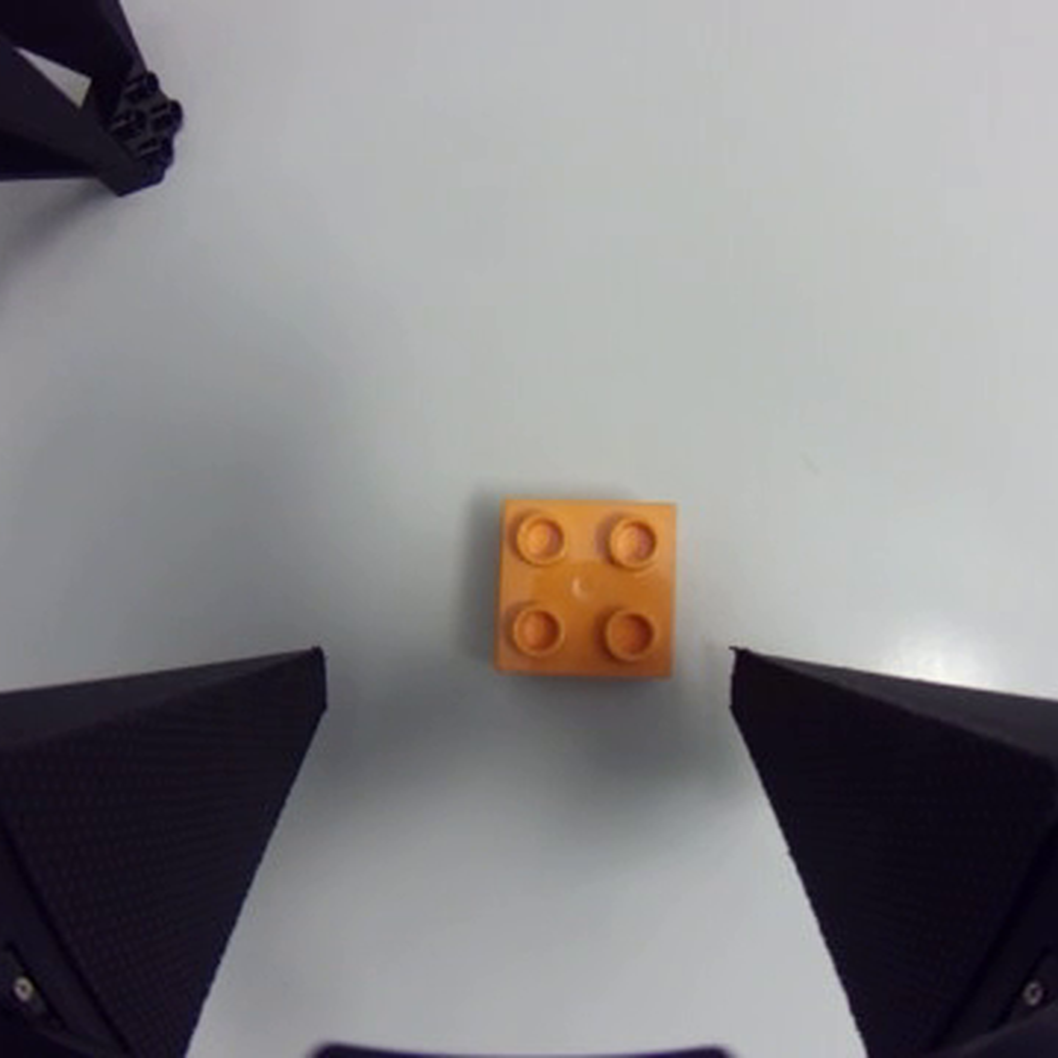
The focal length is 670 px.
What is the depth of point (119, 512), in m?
0.150
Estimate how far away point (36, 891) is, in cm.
3.8
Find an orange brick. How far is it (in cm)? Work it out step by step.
Pixel: (586, 589)
Endpoints: (498, 586), (674, 590)
Apparent size = sqrt((674 - 498)^2 + (590 - 586)^2) = 176 px
Real size: about 3.1 cm
Depth = focal length * real size / apparent size = 670 * 3.1 / 176 = 11.8 cm
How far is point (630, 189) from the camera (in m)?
0.154
